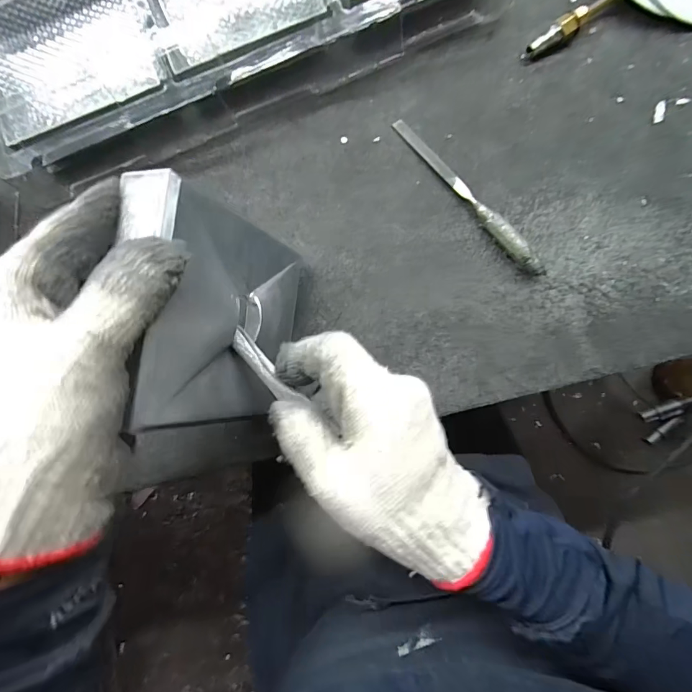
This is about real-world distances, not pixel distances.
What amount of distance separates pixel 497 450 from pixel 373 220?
894 mm

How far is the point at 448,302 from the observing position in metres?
0.319

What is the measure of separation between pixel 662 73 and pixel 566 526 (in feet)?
1.256

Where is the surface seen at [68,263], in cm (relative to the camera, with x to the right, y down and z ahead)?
(-12.9, -3.8, 18.2)

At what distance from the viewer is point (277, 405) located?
0.754 ft

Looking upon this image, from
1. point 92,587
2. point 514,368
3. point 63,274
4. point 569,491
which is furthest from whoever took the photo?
point 569,491

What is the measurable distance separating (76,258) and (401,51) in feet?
1.060

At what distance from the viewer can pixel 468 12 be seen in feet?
1.123

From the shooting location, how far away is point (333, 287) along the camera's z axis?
32.6 cm

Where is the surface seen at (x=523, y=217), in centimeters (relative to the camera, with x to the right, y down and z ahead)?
(14.7, -10.7, 32.5)

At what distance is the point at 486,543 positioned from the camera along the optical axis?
210mm

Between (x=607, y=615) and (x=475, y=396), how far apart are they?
149 mm

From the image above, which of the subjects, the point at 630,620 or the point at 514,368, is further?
the point at 514,368

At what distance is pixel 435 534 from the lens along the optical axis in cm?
20.3

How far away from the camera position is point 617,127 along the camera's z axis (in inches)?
12.98

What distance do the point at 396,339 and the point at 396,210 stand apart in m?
0.110

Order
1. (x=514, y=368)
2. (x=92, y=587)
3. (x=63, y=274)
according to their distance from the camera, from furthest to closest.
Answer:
1. (x=514, y=368)
2. (x=92, y=587)
3. (x=63, y=274)

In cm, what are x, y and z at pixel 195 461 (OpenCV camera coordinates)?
(-12.2, 9.3, 31.6)

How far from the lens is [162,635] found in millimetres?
1021

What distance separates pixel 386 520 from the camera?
0.658 ft

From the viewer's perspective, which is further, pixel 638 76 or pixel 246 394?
pixel 638 76

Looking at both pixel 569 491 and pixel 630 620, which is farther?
pixel 569 491

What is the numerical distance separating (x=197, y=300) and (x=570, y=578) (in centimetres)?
25.8
